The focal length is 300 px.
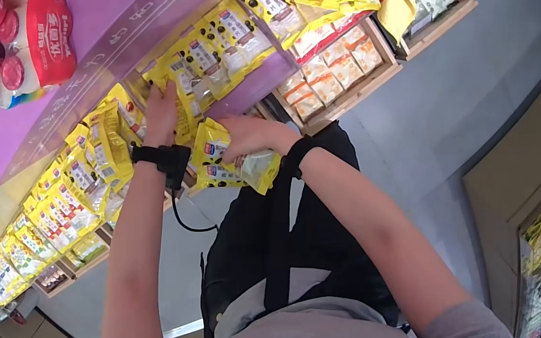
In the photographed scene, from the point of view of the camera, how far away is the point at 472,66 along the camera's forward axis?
1.014 meters

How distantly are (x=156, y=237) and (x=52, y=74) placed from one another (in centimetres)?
23.1

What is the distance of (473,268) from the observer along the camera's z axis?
4.695 ft

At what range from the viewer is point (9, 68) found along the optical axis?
169 millimetres

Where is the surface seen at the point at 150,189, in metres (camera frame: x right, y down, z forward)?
(-0.152, 0.028, 0.354)

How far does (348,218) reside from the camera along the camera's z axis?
0.344 metres

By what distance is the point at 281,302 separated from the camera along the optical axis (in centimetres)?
35.8

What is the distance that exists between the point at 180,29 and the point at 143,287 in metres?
0.454

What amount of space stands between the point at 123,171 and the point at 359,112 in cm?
95.1

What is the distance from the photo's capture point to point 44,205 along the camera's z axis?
55.7 cm

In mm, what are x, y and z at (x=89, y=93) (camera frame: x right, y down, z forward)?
(-333, -136, 459)

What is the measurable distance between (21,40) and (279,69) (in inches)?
17.83

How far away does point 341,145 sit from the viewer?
2.389ft

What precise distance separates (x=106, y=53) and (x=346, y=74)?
0.631m

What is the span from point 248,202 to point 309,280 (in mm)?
249

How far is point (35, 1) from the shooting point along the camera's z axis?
169 millimetres

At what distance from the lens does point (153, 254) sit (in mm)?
334

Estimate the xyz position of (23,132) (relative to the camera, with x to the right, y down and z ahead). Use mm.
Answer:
(-319, -39, 281)
